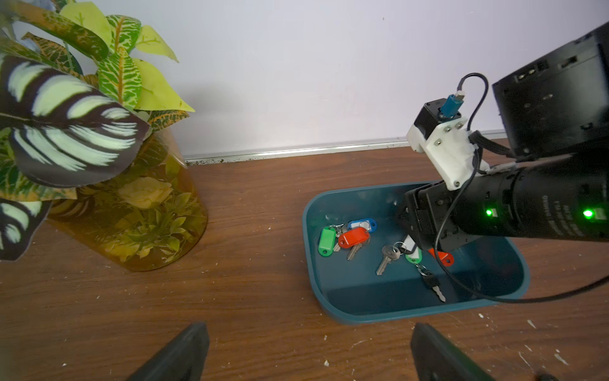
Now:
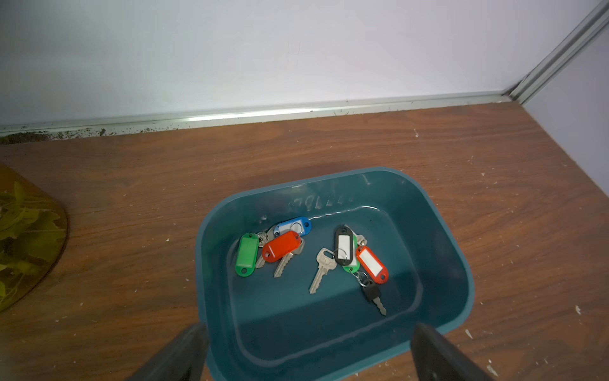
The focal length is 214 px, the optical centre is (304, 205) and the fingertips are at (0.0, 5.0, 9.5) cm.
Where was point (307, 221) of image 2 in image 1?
[374, 221]
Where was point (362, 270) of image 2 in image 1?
[422, 264]
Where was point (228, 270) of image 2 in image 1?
[313, 251]
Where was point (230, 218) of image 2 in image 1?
[319, 211]
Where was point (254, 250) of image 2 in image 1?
[332, 239]
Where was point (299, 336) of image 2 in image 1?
[370, 305]
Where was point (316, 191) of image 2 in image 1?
[382, 196]
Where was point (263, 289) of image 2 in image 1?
[339, 267]
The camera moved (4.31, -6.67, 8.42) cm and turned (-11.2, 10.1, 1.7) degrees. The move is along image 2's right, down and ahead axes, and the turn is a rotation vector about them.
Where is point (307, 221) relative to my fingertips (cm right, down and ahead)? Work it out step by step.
Match in image 1: (374, 221)
Lens distortion: small
With the camera's turn undone = (374, 221) rotated by (11.2, -10.1, -1.7) degrees = (334, 178)
Disparity in y = 178 - 221 = -43 px
Pixels from centre = 178 - 205 = -27 px
Depth = (focal length × move down - pixels from centre × move ahead) / disparity = (214 × (-6.67) - (-27) × 8.42) / (-43) = (-1427.38 - (-227.34)) / (-43) = -1200.04 / (-43) = 27.9 cm
Right of the camera = (x - centre x) × depth / focal length = (307 - 304) × 27.9 / 214 = 0.4 cm
Down from the camera = (y - centre y) × depth / focal length = (221 - 205) × 27.9 / 214 = 2.1 cm
From the fingertips = (right, down, depth) - fingertips = (0.4, 2.1, 27.9) - (0.0, 5.0, 9.5) = (0.4, -2.9, 18.4) cm
Between the fingers? no
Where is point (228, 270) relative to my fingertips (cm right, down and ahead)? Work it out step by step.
Match in image 1: (313, 251)
Lens distortion: small
With the camera's turn undone = (313, 251) rotated by (11.2, -10.1, -1.7) degrees = (276, 209)
Disparity in y = 209 - 270 = -61 px
Pixels from centre = 209 - 205 = 4 px
Depth = (focal length × move down - pixels from centre × move ahead) / disparity = (214 × (-6.67) - 4 × 8.42) / (-61) = (-1427.38 - 33.68) / (-61) = -1461.06 / (-61) = 24.0 cm
Right of the camera ≈ -8.5 cm
Down from the camera ≈ 6.8 cm
From the fingertips = (right, down, depth) - fingertips = (-8.5, 6.8, 24.0) - (0.0, 5.0, 9.5) = (-8.5, 1.8, 14.5) cm
Between the fingers? no
